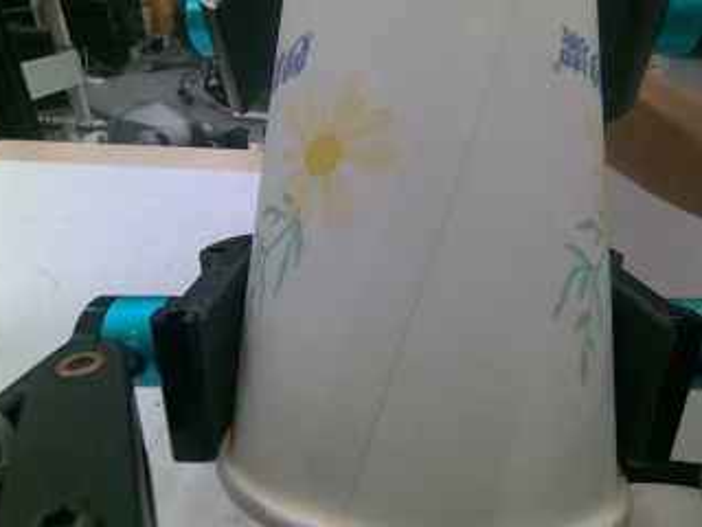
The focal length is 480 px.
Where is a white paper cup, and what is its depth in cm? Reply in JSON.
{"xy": [424, 286], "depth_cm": 6.5}
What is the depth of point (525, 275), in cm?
6.6
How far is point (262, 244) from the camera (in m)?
0.078
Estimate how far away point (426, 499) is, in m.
0.063
